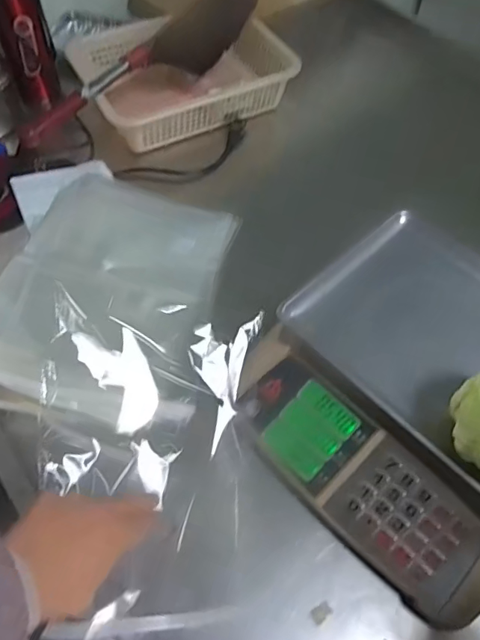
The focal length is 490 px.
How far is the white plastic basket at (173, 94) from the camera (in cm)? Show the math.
Endpoints: (97, 106), (285, 43)
True size ≈ 36.2 cm
Apparent size = √((285 - 97)² + (106 - 43)²) = 198 px
Distance = focal length · true size / apparent size = 490 · 36.2 / 198 = 89.6 cm
